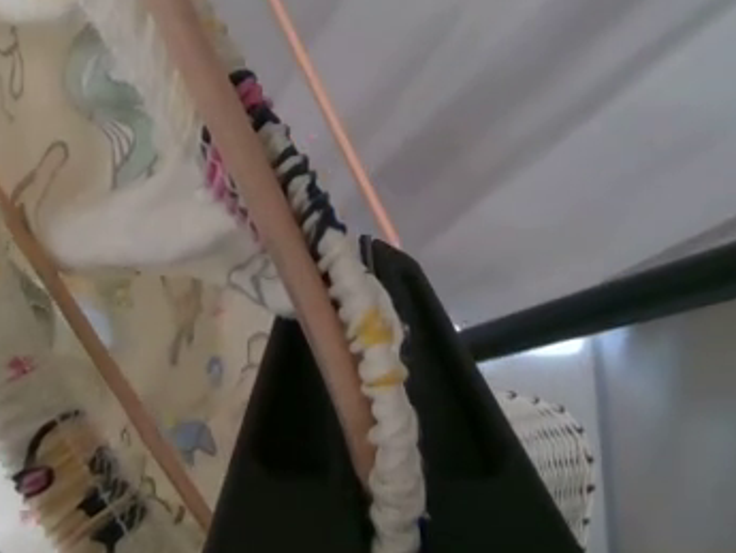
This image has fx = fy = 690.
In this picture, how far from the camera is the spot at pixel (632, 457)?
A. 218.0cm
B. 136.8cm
B
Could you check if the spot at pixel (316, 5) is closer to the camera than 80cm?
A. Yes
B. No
A
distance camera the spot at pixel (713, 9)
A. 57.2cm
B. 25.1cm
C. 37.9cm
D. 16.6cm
A
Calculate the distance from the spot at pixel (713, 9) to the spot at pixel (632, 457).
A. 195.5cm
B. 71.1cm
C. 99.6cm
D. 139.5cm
C
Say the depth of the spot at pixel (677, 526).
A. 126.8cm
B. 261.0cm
A
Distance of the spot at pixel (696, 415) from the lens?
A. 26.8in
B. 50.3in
B
